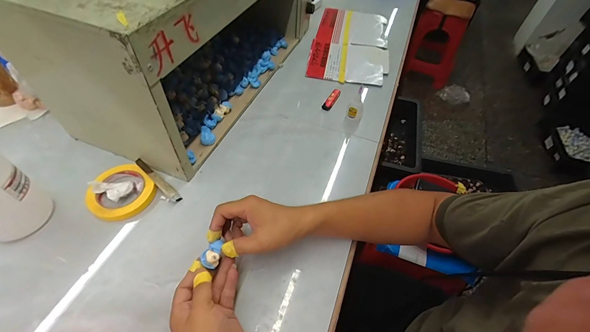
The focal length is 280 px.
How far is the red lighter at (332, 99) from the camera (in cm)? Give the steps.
Edge pixels: (339, 89), (324, 110)
Real span: about 6.3 cm
Apparent span = sqrt((339 - 324)^2 + (110 - 89)^2) = 26 px
Depth = focal length * real span / apparent span = 280 * 6.3 / 26 = 67.8 cm
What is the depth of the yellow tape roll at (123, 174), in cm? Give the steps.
Edge pixels: (91, 213), (147, 175)
Real span: about 12.0 cm
Apparent span = sqrt((147 - 91)^2 + (213 - 175)^2) = 68 px
Depth = focal length * real span / apparent span = 280 * 12.0 / 68 = 49.4 cm
